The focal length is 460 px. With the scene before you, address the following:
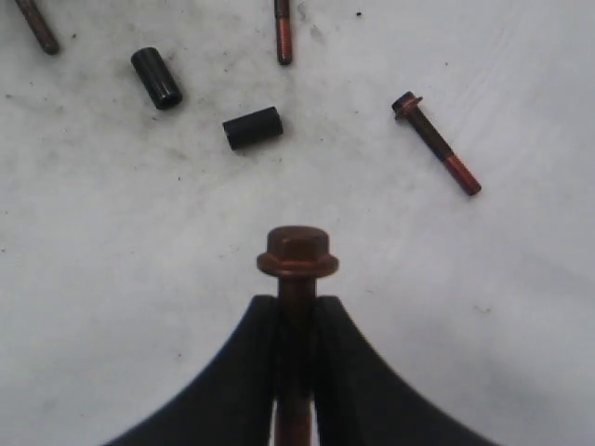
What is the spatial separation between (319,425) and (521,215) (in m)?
0.229

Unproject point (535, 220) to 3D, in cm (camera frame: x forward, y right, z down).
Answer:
(28.6, 14.6, 1.1)

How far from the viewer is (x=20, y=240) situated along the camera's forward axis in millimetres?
274

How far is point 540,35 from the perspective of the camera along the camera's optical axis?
1.003ft

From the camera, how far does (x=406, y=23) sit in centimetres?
30.4

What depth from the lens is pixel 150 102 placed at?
0.289 meters

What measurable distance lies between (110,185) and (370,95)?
17.3cm

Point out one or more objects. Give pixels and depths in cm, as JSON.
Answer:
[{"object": "bolt", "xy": [297, 254], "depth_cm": 10.6}]

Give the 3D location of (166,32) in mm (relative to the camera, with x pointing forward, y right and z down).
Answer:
(297, -85, -111)

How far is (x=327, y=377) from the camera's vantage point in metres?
0.091

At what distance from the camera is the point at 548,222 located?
0.286 m

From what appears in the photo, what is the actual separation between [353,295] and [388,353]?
0.126ft

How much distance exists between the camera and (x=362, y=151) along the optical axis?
0.949 feet

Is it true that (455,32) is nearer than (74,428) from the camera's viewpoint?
No

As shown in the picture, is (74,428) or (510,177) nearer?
(74,428)

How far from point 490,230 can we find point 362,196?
0.082 meters

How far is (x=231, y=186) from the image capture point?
11.14 inches

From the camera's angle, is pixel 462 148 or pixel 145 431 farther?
pixel 462 148
